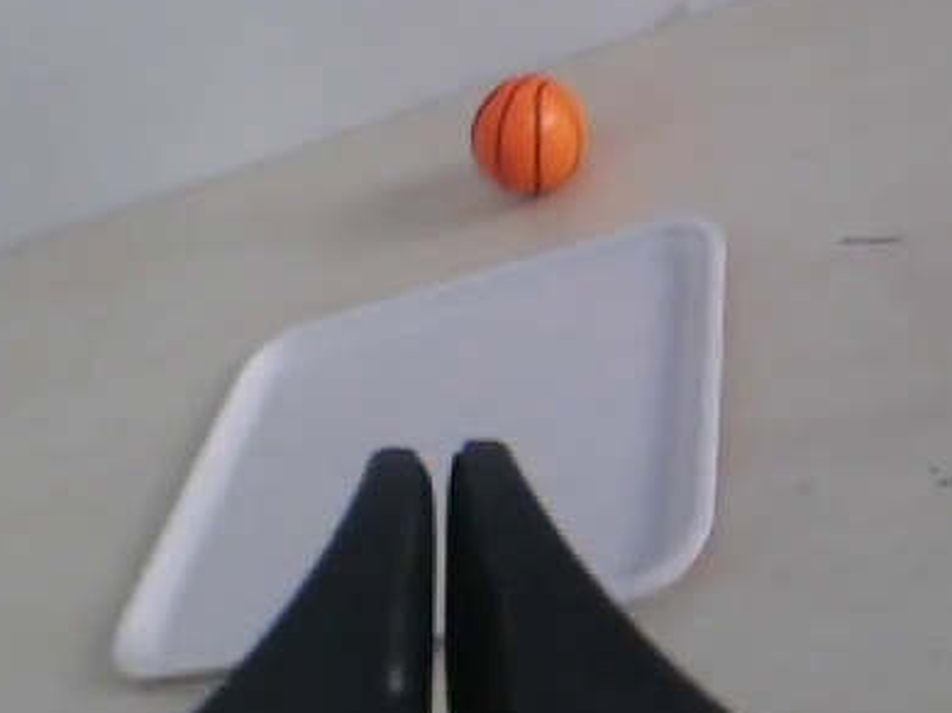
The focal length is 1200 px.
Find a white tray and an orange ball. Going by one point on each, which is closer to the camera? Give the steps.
White tray: at (577, 357), depth ~ 50.5 cm
Orange ball: at (528, 128), depth ~ 58.4 cm
Compare the depths: 50.5 < 58.4
Closer to the camera: white tray
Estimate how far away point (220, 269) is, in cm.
76.1
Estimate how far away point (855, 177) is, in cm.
50.6
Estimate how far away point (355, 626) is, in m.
0.083
